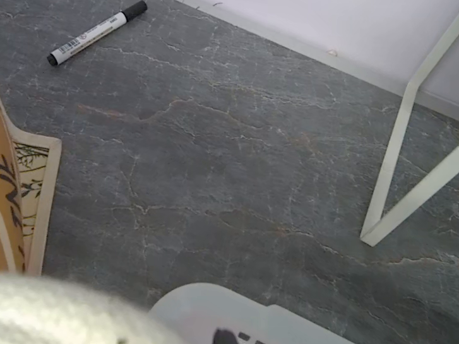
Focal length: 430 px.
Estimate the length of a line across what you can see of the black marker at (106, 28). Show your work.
True size ≈ 13.6 cm
Opposite edges: (48, 62), (146, 5)
Apparent size = sqrt((146 - 48)^2 + (62 - 5)^2) = 113 px
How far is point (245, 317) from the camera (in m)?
0.239
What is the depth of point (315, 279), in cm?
35.7
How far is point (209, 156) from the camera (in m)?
0.421
